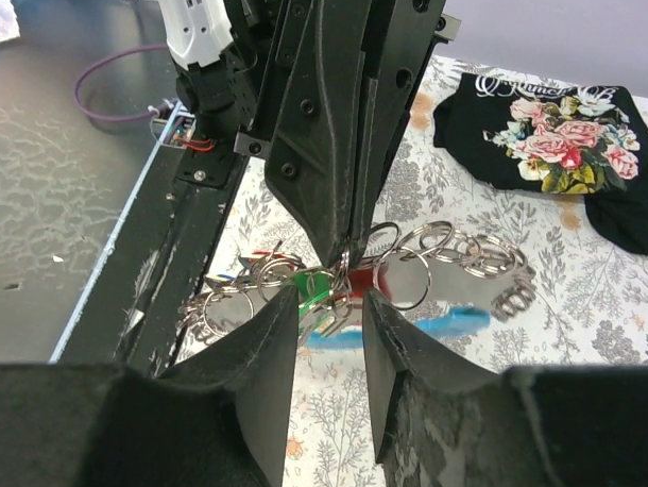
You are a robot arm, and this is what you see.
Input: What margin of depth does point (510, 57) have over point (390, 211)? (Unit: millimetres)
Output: Looks like 171 mm.
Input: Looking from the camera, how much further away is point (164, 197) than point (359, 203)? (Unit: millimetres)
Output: By about 419 mm.
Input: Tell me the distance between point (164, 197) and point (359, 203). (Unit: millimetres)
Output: Estimated: 479 mm.
